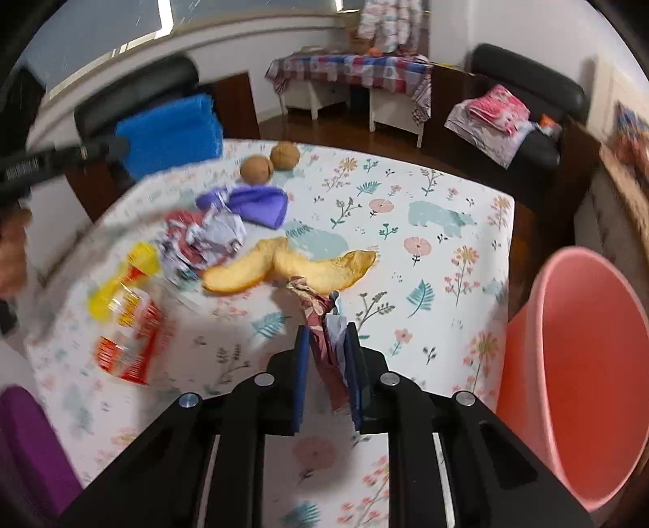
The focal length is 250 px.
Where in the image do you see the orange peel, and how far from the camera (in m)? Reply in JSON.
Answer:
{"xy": [284, 268], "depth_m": 0.166}

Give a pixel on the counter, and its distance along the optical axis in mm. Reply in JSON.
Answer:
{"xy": [446, 195], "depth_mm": 229}

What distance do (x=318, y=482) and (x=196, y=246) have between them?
182mm

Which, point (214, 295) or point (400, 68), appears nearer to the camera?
point (214, 295)

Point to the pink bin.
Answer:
[584, 358]

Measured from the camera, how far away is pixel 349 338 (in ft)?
0.341

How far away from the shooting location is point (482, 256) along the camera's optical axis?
0.181 meters

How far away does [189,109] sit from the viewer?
0.399ft

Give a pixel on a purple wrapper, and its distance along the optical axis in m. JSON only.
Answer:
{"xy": [251, 202], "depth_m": 0.221}

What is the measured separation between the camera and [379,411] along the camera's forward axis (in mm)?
67

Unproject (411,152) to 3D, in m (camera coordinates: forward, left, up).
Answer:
(1.270, -0.494, 0.661)

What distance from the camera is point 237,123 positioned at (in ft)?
3.127

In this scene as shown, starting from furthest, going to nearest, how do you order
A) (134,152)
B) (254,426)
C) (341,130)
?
1. (341,130)
2. (134,152)
3. (254,426)

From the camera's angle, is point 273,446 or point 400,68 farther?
point 400,68

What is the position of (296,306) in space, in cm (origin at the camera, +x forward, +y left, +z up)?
(17.2, 2.1, -2.6)

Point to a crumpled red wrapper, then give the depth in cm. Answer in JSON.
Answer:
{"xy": [321, 320], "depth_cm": 12.6}

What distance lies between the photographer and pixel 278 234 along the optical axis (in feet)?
0.708

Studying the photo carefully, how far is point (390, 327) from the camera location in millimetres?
157

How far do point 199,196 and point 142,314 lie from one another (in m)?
0.134

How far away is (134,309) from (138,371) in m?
0.051

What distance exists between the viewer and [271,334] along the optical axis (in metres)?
0.160

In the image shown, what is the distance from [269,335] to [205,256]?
0.084 meters
